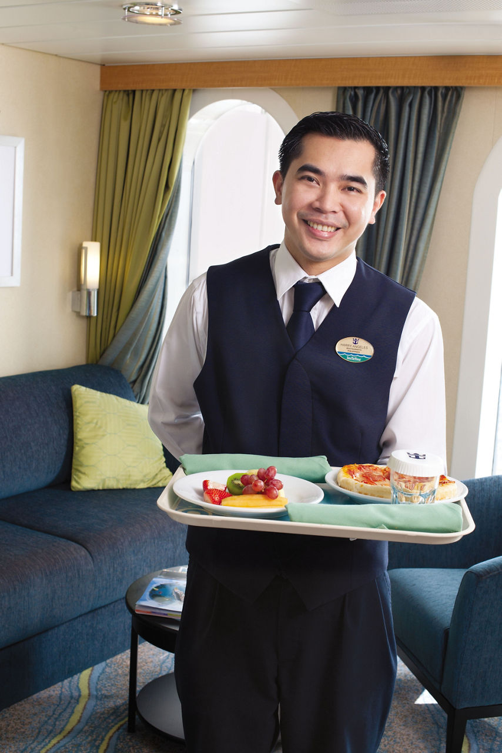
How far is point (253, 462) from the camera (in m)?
1.479
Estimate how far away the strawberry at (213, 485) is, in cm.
140.2
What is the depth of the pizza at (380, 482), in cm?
140.9
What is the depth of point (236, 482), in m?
1.372
